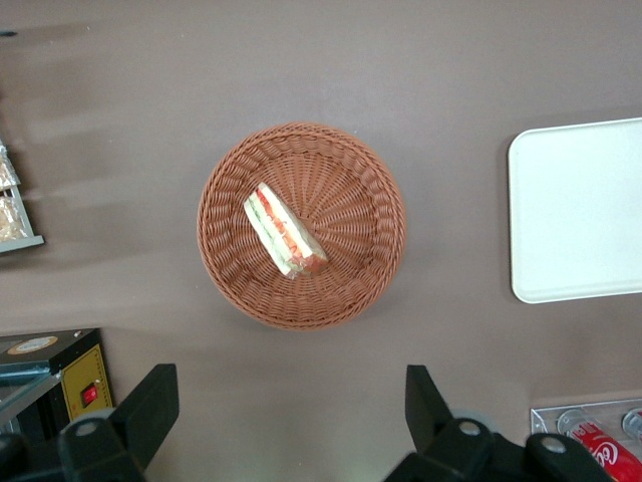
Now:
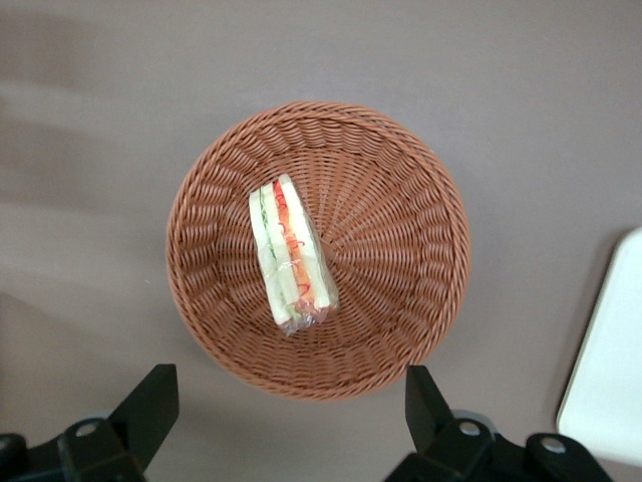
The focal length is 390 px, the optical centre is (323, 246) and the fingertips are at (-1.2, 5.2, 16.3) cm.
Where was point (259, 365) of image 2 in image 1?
[288, 314]
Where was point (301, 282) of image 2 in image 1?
[291, 245]
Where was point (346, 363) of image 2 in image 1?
[347, 294]
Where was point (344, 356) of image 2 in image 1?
[345, 291]
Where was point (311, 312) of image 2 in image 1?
[302, 261]
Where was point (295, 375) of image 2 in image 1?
[315, 313]
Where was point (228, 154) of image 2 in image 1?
[220, 182]
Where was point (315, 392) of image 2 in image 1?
[331, 319]
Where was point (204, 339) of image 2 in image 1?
[247, 309]
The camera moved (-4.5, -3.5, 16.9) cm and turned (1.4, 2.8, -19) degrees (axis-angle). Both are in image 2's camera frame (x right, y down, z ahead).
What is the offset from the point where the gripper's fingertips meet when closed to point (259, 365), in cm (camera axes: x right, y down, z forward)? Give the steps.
Match in image 1: (288, 314)
Lens distortion: small
Without the rotation = (288, 314) rotated by (-1.4, -2.8, 19) degrees = (247, 306)
Parallax in y = 306 - 365 = -59 px
Pixels from centre = 306 - 246 = 60 px
Depth = (focal length · move down - pixels from centre · move ahead) / parallax = (390 · (-3.5) - 60 · 16.9) / (-59) = (-1365 - 1014) / (-59) = -2379 / (-59) = 40.3 cm
Right of the camera = (x - centre x) · depth / focal length = (259 - 323) · 40.3 / 390 = -6.6 cm
Down from the camera = (y - centre y) · depth / focal length = (365 - 246) · 40.3 / 390 = 12.3 cm
From the fingertips = (right, down, depth) - fingertips = (-6.6, 12.3, 40.3) - (-1.2, 5.2, 16.3) = (-5.4, 7.1, 24.0) cm
Between the fingers? no
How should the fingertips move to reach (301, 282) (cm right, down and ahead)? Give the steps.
Match in image 1: (291, 245)
Lens distortion: small
Without the rotation = (291, 245) rotated by (-1.4, -2.8, 19) degrees = (273, 241)
Parallax in y = 241 - 282 = -41 px
Pixels from centre = 241 - 246 = -5 px
Depth = (focal length · move down - pixels from centre · move ahead) / parallax = (390 · (-3.5) - (-5) · 16.9) / (-41) = (-1365 - (-84.5)) / (-41) = -1280.5 / (-41) = 31.2 cm
Right of the camera = (x - centre x) · depth / focal length = (301 - 323) · 31.2 / 390 = -1.8 cm
Down from the camera = (y - centre y) · depth / focal length = (282 - 246) · 31.2 / 390 = 2.9 cm
From the fingertips = (right, down, depth) - fingertips = (-1.8, 2.9, 31.2) - (-1.2, 5.2, 16.3) = (-0.6, -2.3, 14.9) cm
Between the fingers? no
